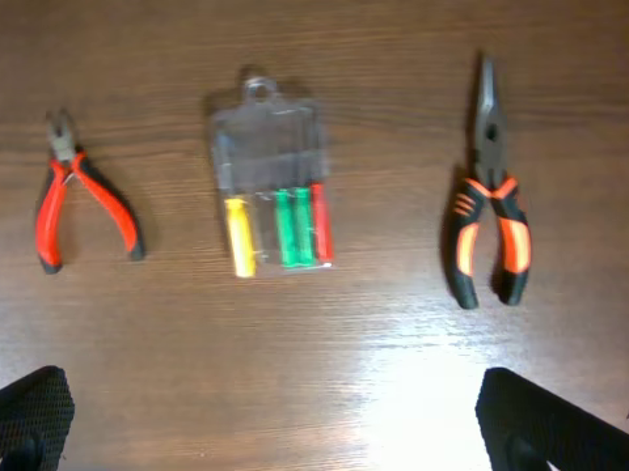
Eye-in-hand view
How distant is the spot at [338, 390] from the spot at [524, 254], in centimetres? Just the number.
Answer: 16.6
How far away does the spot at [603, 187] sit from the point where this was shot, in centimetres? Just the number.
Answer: 31.1
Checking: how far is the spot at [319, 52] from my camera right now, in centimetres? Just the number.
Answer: 27.7
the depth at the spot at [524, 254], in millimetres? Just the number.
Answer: 300
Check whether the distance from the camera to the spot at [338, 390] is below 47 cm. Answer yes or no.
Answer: Yes.
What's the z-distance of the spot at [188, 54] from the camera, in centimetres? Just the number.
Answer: 27.1
